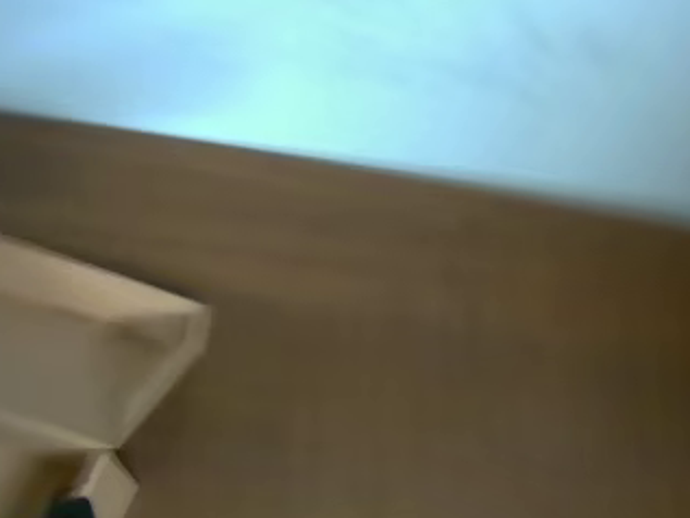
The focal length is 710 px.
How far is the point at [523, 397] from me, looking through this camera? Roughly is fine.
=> Looking through the camera, the point at [523, 397] is about 57 centimeters away.
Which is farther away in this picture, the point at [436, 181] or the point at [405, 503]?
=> Given the point at [436, 181] and the point at [405, 503], the farther one from the lens is the point at [436, 181].
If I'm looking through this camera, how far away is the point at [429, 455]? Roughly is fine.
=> The range from the camera to the point at [429, 455] is 54 centimeters.
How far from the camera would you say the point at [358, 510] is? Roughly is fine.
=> The distance between the lens and the point at [358, 510] is 52 centimeters.
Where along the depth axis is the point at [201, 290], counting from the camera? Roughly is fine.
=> The point at [201, 290] sits 59 centimeters from the camera.
